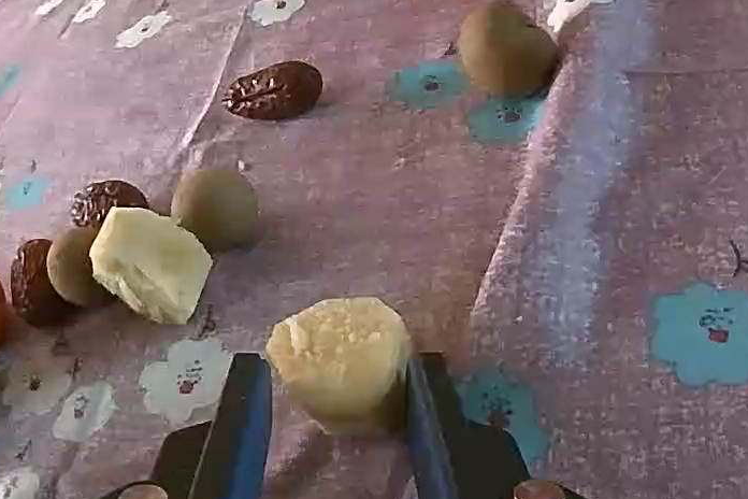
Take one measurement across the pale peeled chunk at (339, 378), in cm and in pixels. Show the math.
Real span ~ 2.6 cm
Edge pixels: (339, 298), (339, 433)
Span in pixels = 433 - 298 = 135 px
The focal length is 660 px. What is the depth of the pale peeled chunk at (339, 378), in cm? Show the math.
Distance from the camera = focal length * real span / span in pixels = 660 * 2.6 / 135 = 12.7 cm
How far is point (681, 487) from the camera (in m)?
0.10
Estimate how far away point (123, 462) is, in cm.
14.3
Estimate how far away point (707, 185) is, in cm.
13.3
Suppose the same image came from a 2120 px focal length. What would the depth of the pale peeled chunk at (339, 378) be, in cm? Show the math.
Distance from the camera = focal length * real span / span in pixels = 2120 * 2.6 / 135 = 40.8 cm
